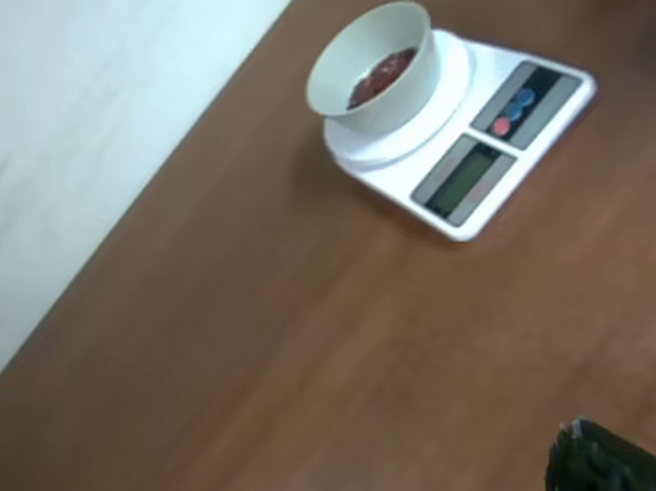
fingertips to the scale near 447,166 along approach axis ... 41 centimetres
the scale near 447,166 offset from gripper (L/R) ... right by 15 centimetres
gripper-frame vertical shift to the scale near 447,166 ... down by 12 centimetres
